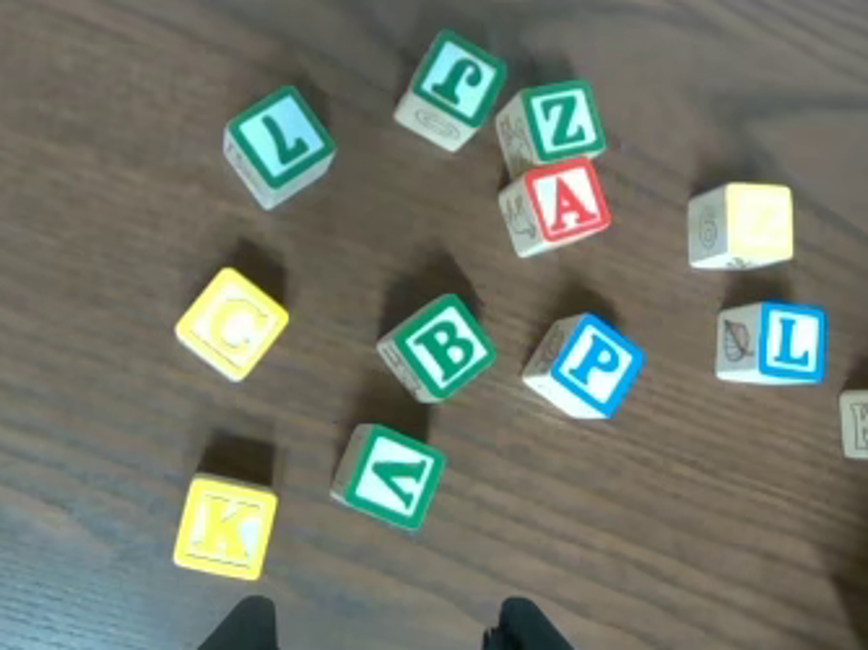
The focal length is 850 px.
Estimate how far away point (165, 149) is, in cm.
32.6
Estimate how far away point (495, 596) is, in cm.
33.9
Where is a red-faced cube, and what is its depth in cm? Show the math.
Location: (554, 204)
Opposite edges: (507, 221), (601, 189)
Size in the image = sqrt((601 - 507)**2 + (221 - 189)**2) = 99 px
Real size ~ 3.8 cm
Distance = focal length * real size / size in the image = 850 * 3.8 / 99 = 32.6 cm
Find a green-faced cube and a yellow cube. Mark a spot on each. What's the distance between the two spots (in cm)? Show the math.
Green-faced cube: at (276, 139), depth ~ 30.5 cm
Yellow cube: at (235, 318), depth ~ 29.7 cm
Difference across the image ~ 6.6 cm
Depth difference = 30.5 - 29.7 = 0.8 cm
Distance = sqrt(difference across the image**2 + depth difference**2) = sqrt(6.6**2 + 0.8**2) = 6.6 cm
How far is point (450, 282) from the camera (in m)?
0.346
